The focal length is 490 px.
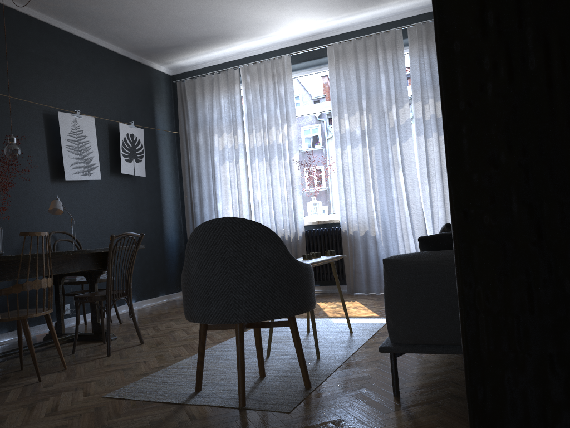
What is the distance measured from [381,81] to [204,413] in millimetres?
4180

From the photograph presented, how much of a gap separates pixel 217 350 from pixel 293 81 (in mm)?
3939

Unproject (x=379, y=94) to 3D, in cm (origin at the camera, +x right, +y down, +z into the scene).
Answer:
(101, -135, 525)

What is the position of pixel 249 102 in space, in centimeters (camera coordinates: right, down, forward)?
(-42, -142, 591)

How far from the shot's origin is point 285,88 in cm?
569

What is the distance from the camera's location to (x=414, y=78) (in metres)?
5.15

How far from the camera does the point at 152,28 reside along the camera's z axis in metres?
5.24

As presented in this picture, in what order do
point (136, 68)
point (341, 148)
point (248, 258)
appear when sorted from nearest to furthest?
1. point (248, 258)
2. point (341, 148)
3. point (136, 68)

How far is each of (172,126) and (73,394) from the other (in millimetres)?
4593

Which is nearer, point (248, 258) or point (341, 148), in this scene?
point (248, 258)

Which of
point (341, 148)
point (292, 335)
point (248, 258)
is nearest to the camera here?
point (248, 258)

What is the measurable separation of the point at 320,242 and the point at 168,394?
3.49m

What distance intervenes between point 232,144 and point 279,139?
67cm

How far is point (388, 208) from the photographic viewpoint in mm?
5225

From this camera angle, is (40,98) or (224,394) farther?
(40,98)

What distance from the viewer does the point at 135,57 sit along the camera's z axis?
19.5ft

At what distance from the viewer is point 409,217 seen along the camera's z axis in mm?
5170

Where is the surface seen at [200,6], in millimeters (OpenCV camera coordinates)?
(-830, -2104, 4824)

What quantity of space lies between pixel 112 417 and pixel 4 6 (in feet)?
13.1

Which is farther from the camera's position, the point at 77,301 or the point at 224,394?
the point at 77,301

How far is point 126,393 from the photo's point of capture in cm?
241

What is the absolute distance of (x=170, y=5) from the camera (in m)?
4.76

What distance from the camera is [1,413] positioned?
228 cm
